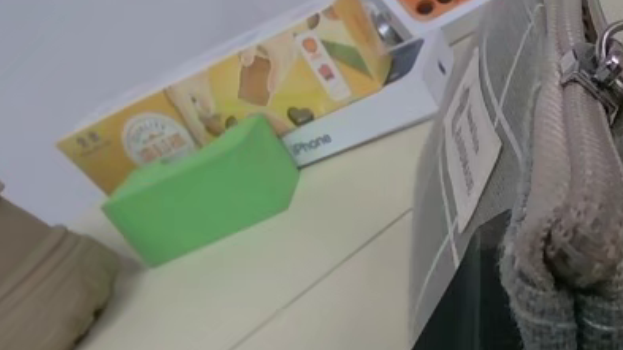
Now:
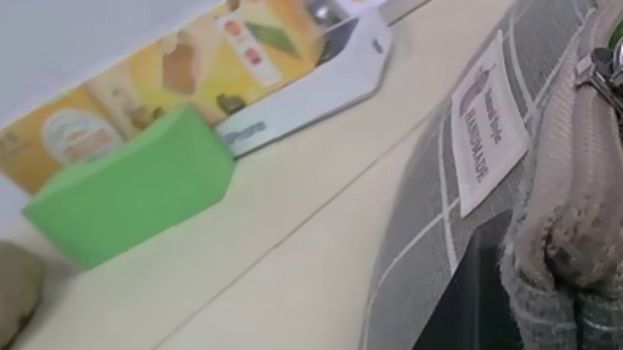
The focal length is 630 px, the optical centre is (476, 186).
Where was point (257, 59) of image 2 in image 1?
[330, 75]
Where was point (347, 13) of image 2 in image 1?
[411, 33]
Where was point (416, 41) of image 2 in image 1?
hidden
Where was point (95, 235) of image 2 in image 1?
[166, 234]
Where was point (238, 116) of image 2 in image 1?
[306, 128]
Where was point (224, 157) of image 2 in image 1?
[289, 166]
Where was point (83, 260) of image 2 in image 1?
[152, 257]
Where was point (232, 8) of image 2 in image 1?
[310, 26]
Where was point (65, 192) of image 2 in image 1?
[142, 192]
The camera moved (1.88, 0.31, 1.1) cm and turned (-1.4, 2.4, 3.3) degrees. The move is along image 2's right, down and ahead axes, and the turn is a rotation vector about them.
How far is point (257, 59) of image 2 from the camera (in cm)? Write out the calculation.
Same point in image 1: (330, 75)
Lens distortion: small
Corrected for the turn = (330, 75) rotated by (1.4, -2.4, -3.3) degrees = (294, 67)
Disparity in x = 294 - 257 = 37 px
Pixels from centre = 294 - 476 = -182 px
Depth = (focal length * move right - pixels from centre * move ahead) / disparity = (630 * 1.88 - (-182) * 1.1) / 37 = (1184.4 - (-200.2)) / 37 = 1384.6 / 37 = 37.4 cm
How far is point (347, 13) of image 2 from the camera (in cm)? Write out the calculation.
Same point in image 1: (411, 33)
Lens distortion: small
Corrected for the turn = (411, 33) rotated by (1.4, -2.4, -3.3) degrees = (374, 21)
Disparity in x = 374 - 347 = 27 px
Pixels from centre = 374 - 476 = -102 px
Depth = (focal length * move right - pixels from centre * move ahead) / disparity = (630 * 1.88 - (-102) * 1.1) / 27 = (1184.4 - (-112.2)) / 27 = 1296.6 / 27 = 48.0 cm
